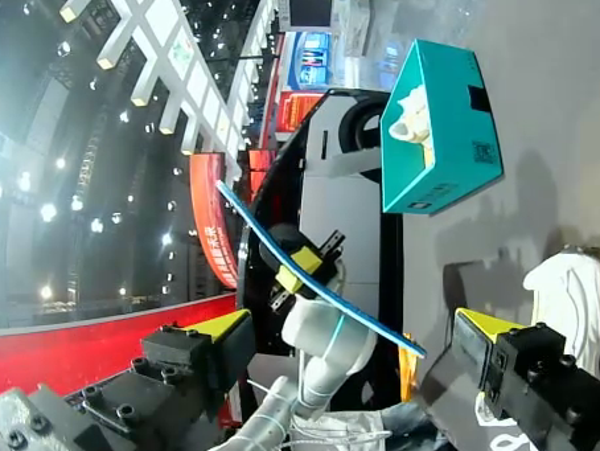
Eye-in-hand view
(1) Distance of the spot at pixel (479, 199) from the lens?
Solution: 18.7 in
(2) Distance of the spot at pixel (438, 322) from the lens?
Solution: 25.7 in
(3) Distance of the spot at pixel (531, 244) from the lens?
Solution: 12.3 in
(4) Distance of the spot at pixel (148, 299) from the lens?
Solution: 240.9 in
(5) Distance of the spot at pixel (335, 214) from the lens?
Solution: 105.4 in
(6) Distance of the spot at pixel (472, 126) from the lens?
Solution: 15.8 in
